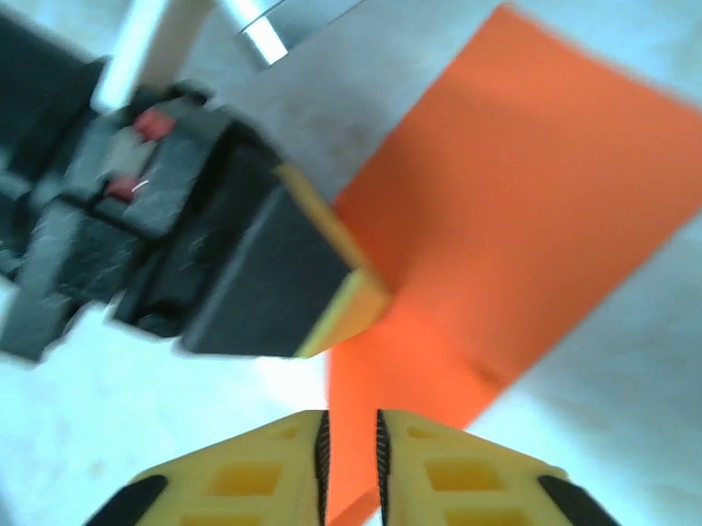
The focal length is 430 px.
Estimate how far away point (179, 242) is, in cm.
11.7
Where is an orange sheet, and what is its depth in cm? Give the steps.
Location: (540, 172)
Opposite edges: (367, 165), (544, 351)
Span in the image = sqrt((544 - 367)^2 + (351 - 165)^2) = 257 px
Actual span: about 9.6 cm
Distance from the camera = focal length * actual span / span in the image = 430 * 9.6 / 257 = 16.1 cm
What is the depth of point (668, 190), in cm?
13.4
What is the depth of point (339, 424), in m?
0.170
